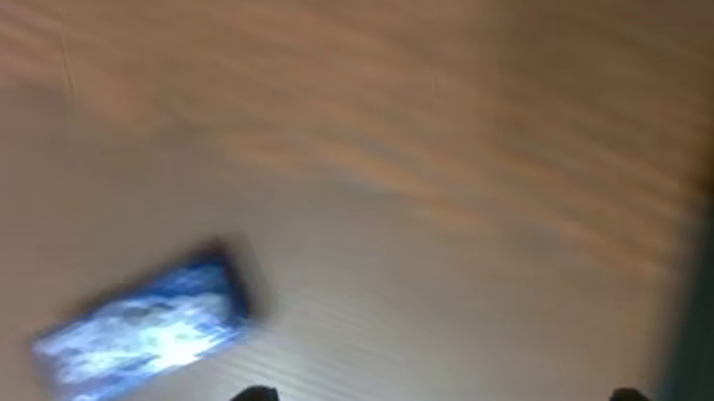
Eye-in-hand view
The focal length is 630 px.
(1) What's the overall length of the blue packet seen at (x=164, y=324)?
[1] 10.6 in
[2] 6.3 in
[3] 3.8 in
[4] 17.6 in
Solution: 3
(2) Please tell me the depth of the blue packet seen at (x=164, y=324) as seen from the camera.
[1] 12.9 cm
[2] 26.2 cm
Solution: 2
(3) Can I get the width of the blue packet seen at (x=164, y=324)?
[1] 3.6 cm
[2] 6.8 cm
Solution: 1
